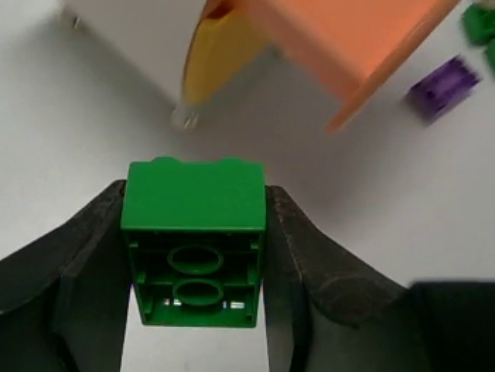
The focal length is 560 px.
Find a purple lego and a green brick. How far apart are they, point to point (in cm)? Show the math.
Purple lego: pixel (450, 82), depth ≈ 47.7 cm
Green brick: pixel (193, 214), depth ≈ 12.6 cm
Gap in the image plane ≈ 21.5 cm
Depth gap = 47.7 - 12.6 = 35.1 cm
Total distance = √(gap in the image plane² + depth gap²) = √(21.5² + 35.1²) = 41.2 cm
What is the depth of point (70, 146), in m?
0.418
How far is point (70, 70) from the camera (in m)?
0.444
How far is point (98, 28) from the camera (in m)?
0.355
